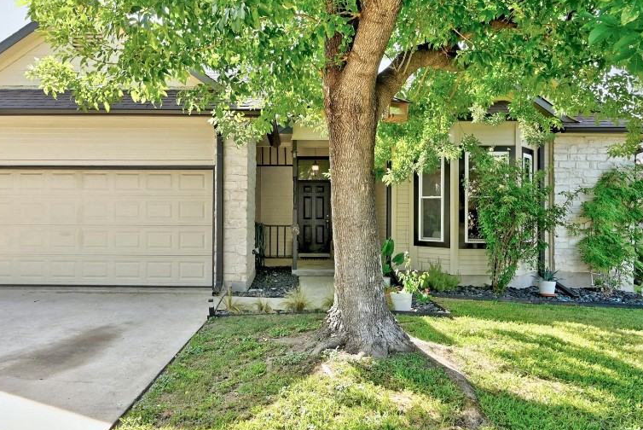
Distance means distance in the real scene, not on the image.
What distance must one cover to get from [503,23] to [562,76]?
819 mm

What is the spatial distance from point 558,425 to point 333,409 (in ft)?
5.20

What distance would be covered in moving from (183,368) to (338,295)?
163 cm

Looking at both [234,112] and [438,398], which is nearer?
[438,398]

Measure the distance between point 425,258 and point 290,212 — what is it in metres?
3.49

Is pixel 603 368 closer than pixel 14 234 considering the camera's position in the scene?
Yes

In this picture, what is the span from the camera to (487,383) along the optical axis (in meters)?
4.00

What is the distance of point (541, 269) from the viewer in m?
8.81

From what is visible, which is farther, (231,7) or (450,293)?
(450,293)

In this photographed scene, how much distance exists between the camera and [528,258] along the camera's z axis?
8124 millimetres

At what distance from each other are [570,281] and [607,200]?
1.77 metres

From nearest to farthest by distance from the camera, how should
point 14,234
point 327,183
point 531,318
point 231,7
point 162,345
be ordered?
point 231,7 < point 162,345 < point 531,318 < point 14,234 < point 327,183

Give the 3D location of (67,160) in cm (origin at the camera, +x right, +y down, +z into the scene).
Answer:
(-454, -98, 764)

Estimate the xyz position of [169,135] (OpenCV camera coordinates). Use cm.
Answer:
(-271, -143, 762)

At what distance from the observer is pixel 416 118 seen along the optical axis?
6.27 metres

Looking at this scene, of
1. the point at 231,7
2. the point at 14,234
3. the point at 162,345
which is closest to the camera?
the point at 231,7

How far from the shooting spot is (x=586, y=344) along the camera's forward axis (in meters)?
5.35

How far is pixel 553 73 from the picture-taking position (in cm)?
437

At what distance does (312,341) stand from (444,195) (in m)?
5.04

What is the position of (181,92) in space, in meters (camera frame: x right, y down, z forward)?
(-1.85, -1.62, 5.60)

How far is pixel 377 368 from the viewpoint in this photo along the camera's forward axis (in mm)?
3990

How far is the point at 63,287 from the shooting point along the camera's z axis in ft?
25.8

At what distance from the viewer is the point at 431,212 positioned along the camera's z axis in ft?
29.3
